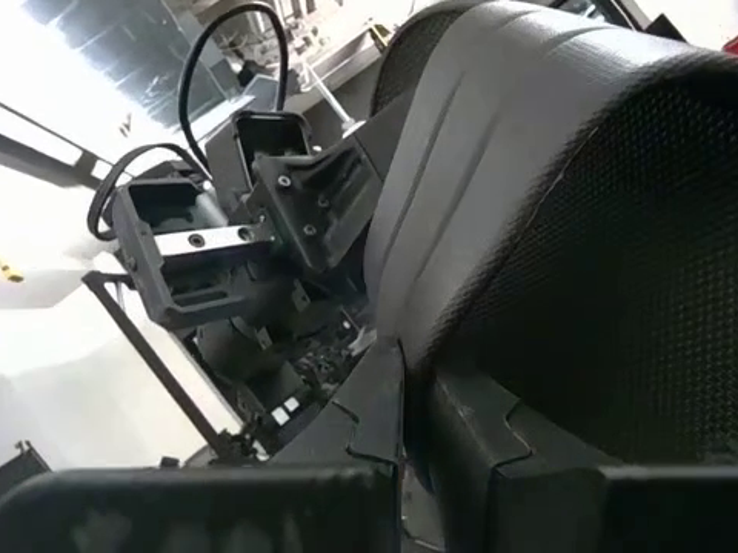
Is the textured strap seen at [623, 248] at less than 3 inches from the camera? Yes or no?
No.
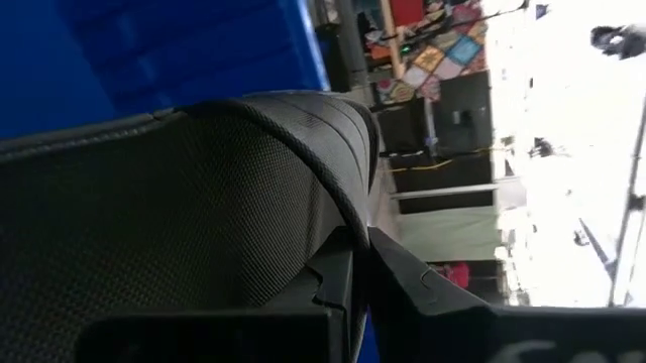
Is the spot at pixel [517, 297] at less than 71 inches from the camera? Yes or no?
No.
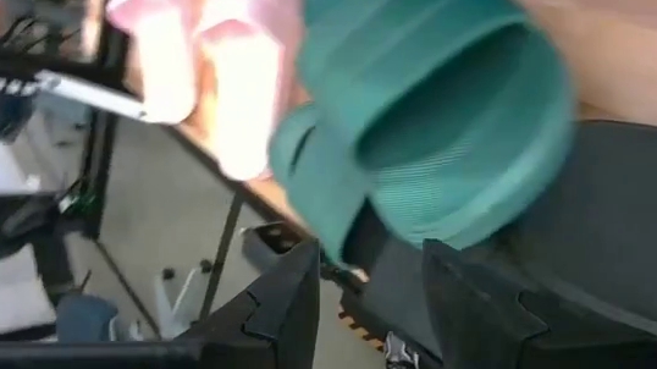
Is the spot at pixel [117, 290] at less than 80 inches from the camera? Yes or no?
No.
